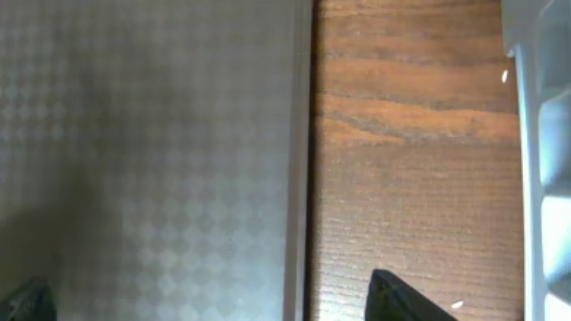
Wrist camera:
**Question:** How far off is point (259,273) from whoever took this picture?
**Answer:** 12.0 in

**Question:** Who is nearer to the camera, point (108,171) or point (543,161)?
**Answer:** point (543,161)

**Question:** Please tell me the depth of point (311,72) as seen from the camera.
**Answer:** 12.2 in

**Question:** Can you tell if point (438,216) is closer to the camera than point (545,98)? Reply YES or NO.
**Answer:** NO

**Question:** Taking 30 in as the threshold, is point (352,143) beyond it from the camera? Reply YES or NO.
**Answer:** NO

